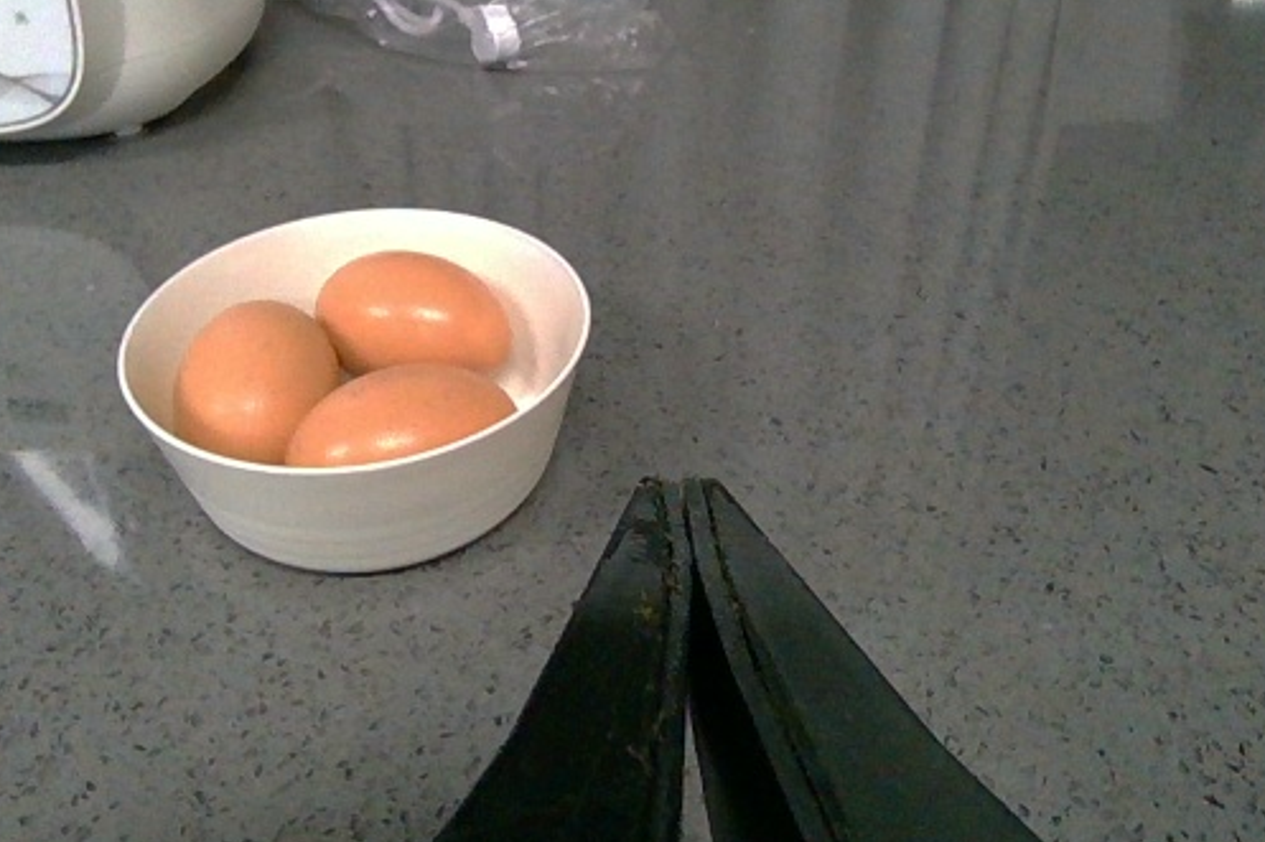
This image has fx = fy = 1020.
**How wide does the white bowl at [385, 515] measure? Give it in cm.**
approximately 10.7 cm

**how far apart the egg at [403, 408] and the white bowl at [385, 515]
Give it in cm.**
approximately 2.4 cm

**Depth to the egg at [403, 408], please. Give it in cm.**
approximately 23.4 cm

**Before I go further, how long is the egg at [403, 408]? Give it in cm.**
approximately 5.0 cm

